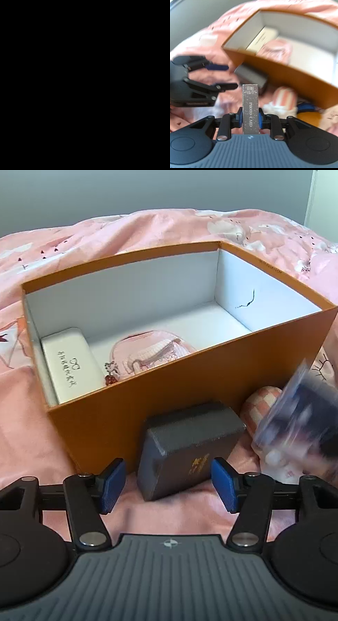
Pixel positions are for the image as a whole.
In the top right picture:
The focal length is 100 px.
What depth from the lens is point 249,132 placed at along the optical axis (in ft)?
0.33

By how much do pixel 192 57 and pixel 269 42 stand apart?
0.655 ft

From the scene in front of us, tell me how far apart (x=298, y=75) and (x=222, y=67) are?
0.547 feet

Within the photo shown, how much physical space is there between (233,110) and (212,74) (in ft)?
0.40

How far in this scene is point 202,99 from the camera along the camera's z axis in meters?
0.14

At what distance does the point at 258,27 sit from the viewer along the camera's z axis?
0.28 m

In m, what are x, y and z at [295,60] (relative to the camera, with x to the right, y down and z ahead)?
(0.115, -0.067, 0.252)

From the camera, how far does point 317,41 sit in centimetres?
24.5

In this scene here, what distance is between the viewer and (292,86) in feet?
0.63

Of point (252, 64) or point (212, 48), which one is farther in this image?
point (212, 48)

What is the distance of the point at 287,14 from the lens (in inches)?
8.77

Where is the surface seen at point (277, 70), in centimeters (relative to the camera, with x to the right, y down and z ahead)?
(4.3, -2.5, 17.3)

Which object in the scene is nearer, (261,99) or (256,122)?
(256,122)

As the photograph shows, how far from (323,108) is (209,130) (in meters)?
0.24

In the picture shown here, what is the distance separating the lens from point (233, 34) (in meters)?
0.21

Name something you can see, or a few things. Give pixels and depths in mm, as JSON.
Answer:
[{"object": "slim photo-card pack", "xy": [250, 108], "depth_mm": 111}]

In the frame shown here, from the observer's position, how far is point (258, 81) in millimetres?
197

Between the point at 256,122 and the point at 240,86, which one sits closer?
the point at 256,122
